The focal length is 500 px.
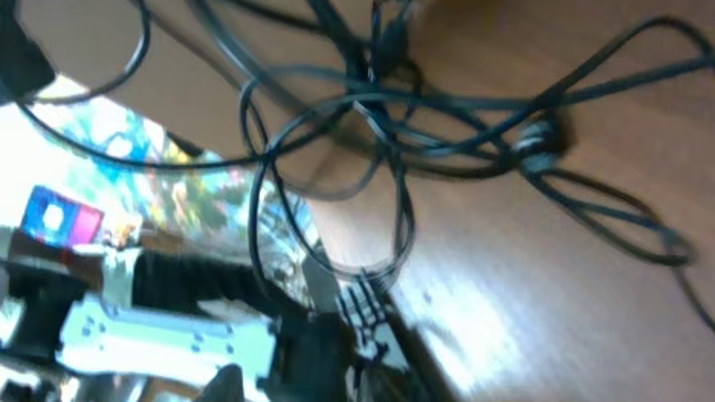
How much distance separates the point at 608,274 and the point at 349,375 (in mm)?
219

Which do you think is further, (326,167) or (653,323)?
(326,167)

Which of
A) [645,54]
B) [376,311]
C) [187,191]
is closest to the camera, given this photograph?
[645,54]

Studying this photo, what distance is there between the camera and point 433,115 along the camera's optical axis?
0.711 meters

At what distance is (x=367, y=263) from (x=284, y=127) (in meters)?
0.343

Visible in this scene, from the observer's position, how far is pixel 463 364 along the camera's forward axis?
0.476 meters

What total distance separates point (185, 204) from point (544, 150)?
7.399 feet

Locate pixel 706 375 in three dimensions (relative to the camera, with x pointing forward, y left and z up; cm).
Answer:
(32.8, -21.5, -10.8)

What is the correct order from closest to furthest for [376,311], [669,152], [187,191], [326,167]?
[669,152] < [376,311] < [326,167] < [187,191]

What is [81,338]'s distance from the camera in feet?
1.328

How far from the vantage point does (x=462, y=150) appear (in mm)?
616

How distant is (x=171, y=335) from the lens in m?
0.407

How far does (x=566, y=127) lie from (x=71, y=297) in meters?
0.500

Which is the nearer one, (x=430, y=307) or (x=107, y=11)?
(x=430, y=307)

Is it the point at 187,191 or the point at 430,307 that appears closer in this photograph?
the point at 430,307

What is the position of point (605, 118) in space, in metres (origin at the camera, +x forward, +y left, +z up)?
(0.477, -0.224, 0.075)

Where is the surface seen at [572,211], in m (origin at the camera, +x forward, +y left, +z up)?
(0.461, -0.188, -0.010)

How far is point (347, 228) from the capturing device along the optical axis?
2.497 ft

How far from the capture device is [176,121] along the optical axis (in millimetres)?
846

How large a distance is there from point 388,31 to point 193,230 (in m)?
1.974

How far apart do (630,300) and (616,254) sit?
0.040 m

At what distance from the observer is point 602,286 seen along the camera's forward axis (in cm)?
40.6

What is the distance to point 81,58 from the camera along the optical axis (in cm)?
75.5
